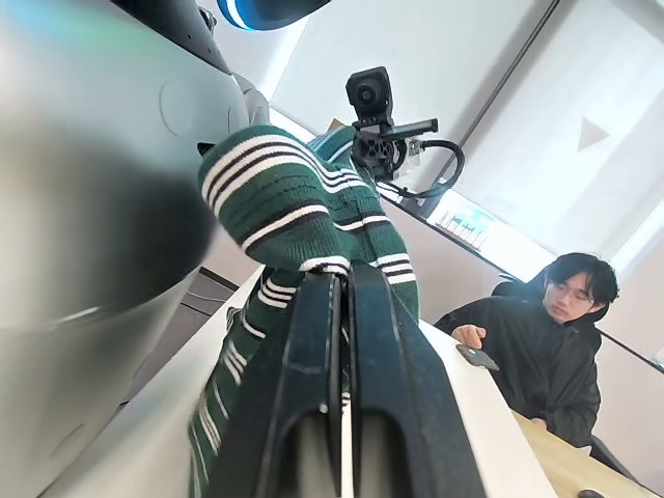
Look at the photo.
The range offset of the surface at (x=110, y=169) beyond the surface at (x=233, y=232) is one inch.
As far as I can tell, the surface at (x=114, y=25) is five inches from the camera.
Measured from the camera, the surface at (x=109, y=47) is five inches away.
The distance from the camera to the surface at (x=328, y=187) is five inches.
Depth-wise, of the surface at (x=80, y=27) and the surface at (x=186, y=108), the nearer is the surface at (x=80, y=27).
As the crow flies, the surface at (x=233, y=232) to the surface at (x=114, y=25) is four inches.
